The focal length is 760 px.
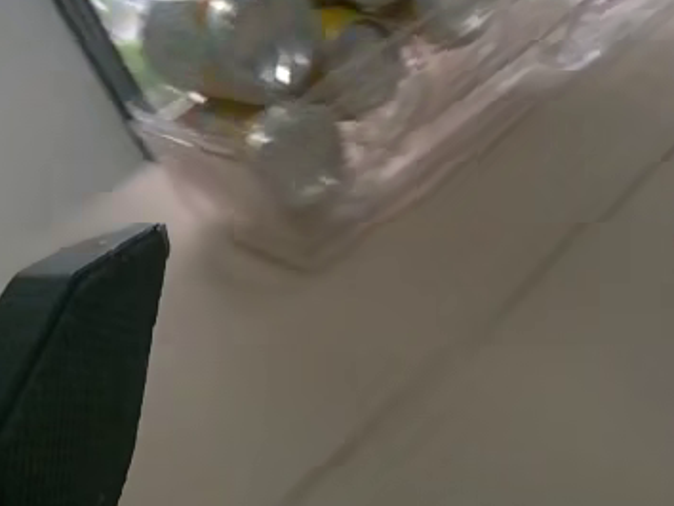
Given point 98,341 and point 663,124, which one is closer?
point 98,341

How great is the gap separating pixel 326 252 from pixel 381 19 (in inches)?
4.75

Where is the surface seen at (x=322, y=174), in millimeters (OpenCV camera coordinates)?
(-6, -36, 339)

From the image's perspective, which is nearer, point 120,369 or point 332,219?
point 120,369

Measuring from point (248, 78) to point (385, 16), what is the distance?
79 millimetres

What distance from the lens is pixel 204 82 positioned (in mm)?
381

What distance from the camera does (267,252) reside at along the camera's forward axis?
431 mm

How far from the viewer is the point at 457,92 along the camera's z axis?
0.37 m

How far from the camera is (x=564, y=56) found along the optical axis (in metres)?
0.40

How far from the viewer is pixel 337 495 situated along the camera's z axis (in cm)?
26.0

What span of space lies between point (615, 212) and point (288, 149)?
0.14m

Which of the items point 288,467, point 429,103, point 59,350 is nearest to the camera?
point 59,350

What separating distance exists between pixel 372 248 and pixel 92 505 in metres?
0.31

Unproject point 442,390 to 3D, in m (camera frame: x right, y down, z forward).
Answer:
(0.038, 0.050, 0.275)

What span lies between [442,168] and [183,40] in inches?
5.86

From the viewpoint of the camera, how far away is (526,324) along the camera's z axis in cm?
28.0

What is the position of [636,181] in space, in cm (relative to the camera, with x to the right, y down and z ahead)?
(12.8, -3.1, 31.5)

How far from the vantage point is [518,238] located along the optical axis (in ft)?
1.07

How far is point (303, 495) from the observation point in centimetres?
26.8

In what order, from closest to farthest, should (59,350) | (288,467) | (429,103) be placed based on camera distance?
(59,350) < (288,467) < (429,103)

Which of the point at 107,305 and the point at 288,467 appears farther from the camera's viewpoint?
the point at 288,467

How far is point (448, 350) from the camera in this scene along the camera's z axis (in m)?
0.29
